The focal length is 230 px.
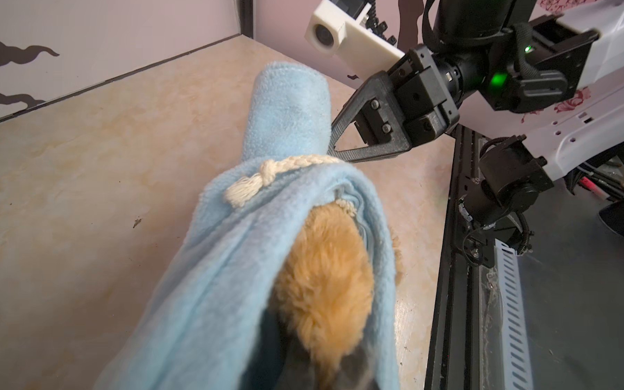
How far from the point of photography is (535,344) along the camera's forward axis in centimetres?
32.4

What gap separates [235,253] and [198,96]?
0.531 metres

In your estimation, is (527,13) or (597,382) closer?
(527,13)

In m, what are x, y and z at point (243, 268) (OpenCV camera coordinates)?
(-0.019, 0.019, 0.068)

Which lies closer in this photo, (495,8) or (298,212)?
(298,212)

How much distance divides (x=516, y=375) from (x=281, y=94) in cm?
42.2

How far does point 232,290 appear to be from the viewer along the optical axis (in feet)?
0.214

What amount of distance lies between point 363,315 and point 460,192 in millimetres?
493

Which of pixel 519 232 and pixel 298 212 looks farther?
pixel 519 232

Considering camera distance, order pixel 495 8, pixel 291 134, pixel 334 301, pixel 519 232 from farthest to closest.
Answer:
pixel 519 232 → pixel 495 8 → pixel 291 134 → pixel 334 301

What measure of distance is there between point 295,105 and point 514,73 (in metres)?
0.209

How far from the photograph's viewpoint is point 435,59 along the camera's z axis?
20.5cm

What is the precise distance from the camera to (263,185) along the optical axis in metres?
0.094

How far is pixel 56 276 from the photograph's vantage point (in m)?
0.280

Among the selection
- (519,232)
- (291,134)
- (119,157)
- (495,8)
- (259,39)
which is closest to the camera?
(291,134)

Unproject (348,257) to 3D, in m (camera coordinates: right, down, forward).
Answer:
(0.012, 0.019, 0.076)

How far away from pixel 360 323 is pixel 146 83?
615mm

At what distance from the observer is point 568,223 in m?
0.478

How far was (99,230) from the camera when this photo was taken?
0.315m

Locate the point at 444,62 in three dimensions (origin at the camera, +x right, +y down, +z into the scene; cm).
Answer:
(12.2, -11.4, 20.1)

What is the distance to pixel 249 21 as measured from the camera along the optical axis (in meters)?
0.735

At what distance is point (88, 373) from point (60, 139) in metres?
0.334

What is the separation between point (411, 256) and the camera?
37.4cm
